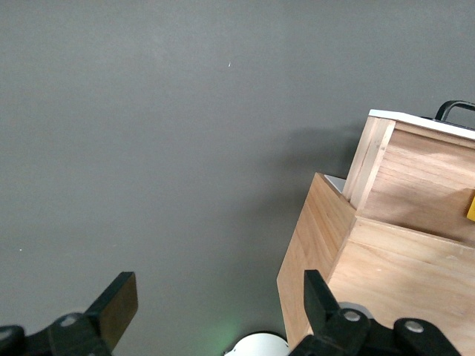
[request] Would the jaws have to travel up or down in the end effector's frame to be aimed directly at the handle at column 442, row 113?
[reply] up
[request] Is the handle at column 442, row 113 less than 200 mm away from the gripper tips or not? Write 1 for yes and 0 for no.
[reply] 0
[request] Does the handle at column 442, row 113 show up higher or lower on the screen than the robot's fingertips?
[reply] higher
